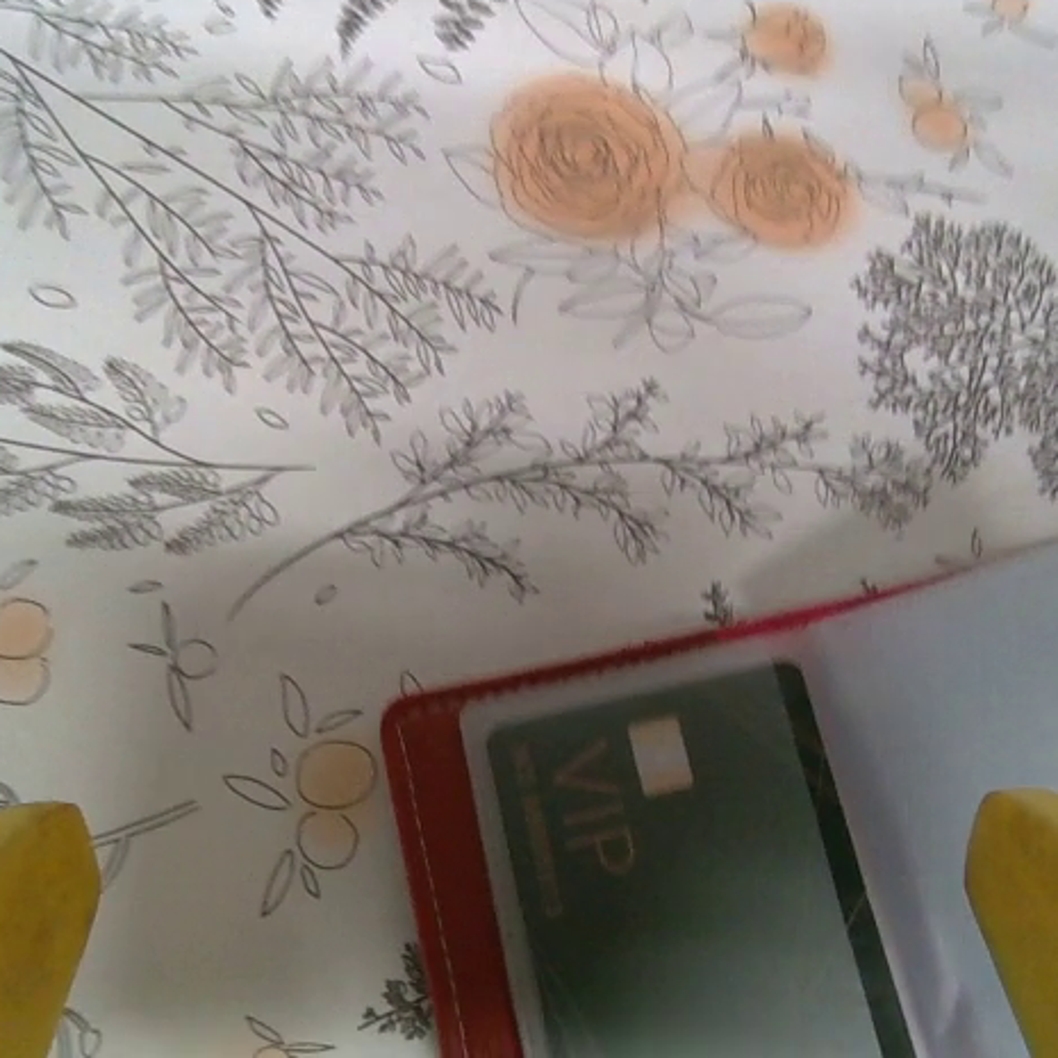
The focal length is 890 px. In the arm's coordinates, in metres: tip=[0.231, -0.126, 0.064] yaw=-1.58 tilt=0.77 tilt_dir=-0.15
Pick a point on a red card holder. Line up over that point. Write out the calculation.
Red card holder: pixel (424, 751)
Going straight down, the gripper lands at: (491, 824)
Gap right in the picture ≈ -0.010 m
Gap up in the picture ≈ 0.011 m
Picture right, in the arm's axes = (cos(yaw), sin(yaw)) = (cos(-1.58), sin(-1.58)) = (-0.009, -1.000)
Picture up, in the arm's axes = (-sin(yaw), cos(yaw)) = (1.000, -0.009)
Move = gap right × picture right + gap up × picture up = -0.010 × (-0.009, -1.000) + 0.011 × (1.000, -0.009) = (0.011, 0.010) m
New position = tip + move = (0.231, -0.126) + (0.011, 0.010) = (0.242, -0.116) m
Distance to move = √(0.011² + 0.010²) = 0.015 m
Lined up already (within 0.02 m)? 0.015 < 0.02, so yes
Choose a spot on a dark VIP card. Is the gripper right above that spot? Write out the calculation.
Dark VIP card: pixel (697, 920)
Going straight down, the gripper lands at: (491, 824)
Gap right in the picture ≈ 0.031 m
Gap up in the picture ≈ -0.015 m
Picture right, in the arm's axes = (cos(yaw), sin(yaw)) = (cos(-1.58), sin(-1.58)) = (-0.009, -1.000)
Picture up, in the arm's axes = (-sin(yaw), cos(yaw)) = (1.000, -0.009)
Move = gap right × picture right + gap up × picture up = 0.031 × (-0.009, -1.000) + (-0.015) × (1.000, -0.009) = (-0.015, -0.031) m
New position = tip + move = (0.231, -0.126) + (-0.015, -0.031) = (0.216, -0.157) m
Distance to move = √((-0.015)² + (-0.031)²) = 0.034 m
Lined up (within 0.02 m)? 0.034 ≥ 0.02, so no
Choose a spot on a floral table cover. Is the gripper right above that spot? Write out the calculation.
Floral table cover: pixel (287, 346)
Going straight down, the gripper lands at: (491, 824)
Gap right in the picture ≈ -0.037 m
Gap up in the picture ≈ 0.084 m
Picture right, in the arm's axes = (cos(yaw), sin(yaw)) = (cos(-1.58), sin(-1.58)) = (-0.009, -1.000)
Picture up, in the arm's axes = (-sin(yaw), cos(yaw)) = (1.000, -0.009)
Move = gap right × picture right + gap up × picture up = -0.037 × (-0.009, -1.000) + 0.084 × (1.000, -0.009) = (0.084, 0.036) m
New position = tip + move = (0.231, -0.126) + (0.084, 0.036) = (0.315, -0.090) m
Distance to move = √(0.084² + 0.036²) = 0.091 m
Lined up (within 0.02 m)? 0.091 ≥ 0.02, so no
